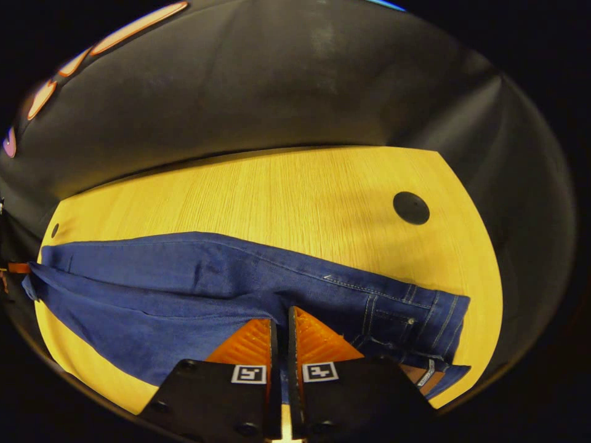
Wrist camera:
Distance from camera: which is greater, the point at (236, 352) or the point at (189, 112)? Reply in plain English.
The point at (189, 112), it's more distant.
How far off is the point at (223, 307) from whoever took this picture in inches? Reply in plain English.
I'd estimate 5.7 inches.
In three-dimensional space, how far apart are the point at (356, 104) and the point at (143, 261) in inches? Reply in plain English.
Straight line: 14.9 inches.
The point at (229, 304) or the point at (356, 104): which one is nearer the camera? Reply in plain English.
Going with the point at (229, 304).
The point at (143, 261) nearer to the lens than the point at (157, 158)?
Yes
